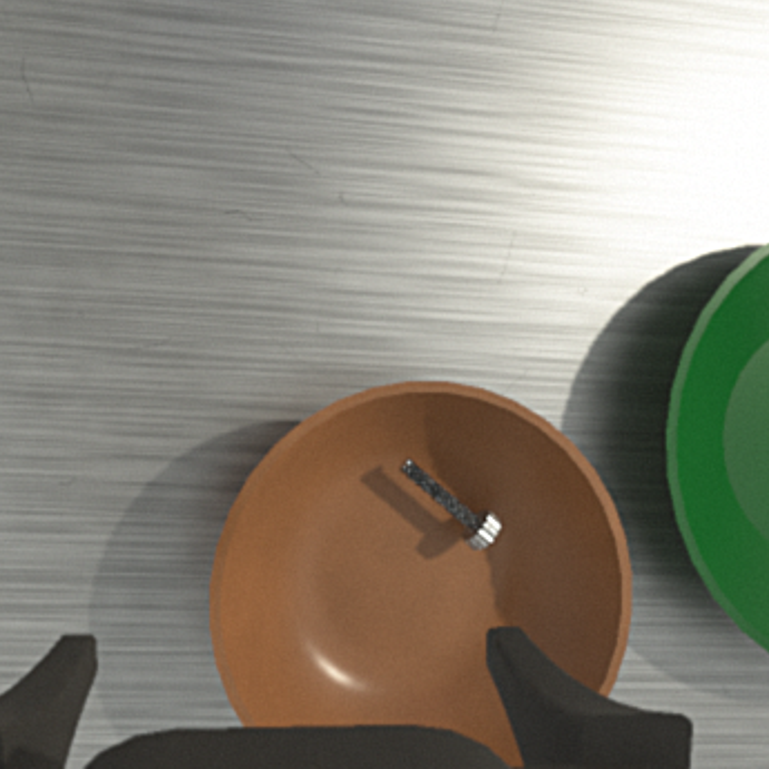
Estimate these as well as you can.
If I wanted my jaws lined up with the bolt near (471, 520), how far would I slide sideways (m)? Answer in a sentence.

To be in line with the bolt near (471, 520), the fingertips should slide 0.053 m to the right.

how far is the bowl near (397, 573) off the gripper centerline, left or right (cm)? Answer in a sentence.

The left/right gap between the gripper fingers and the bowl near (397, 573) measures 3.3 cm to the right.

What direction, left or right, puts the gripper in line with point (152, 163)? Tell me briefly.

Relative to the gripper, point (152, 163) is on the left.

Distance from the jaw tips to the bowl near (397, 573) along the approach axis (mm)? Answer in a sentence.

The along-axis distance from the fingertips to the bowl near (397, 573) works out to 86 mm.

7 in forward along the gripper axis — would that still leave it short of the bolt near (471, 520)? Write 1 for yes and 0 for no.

0

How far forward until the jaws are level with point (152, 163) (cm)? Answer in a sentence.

The forward distance from the fingertips along the gripper's pointing direction to point (152, 163) is 10.6 cm.

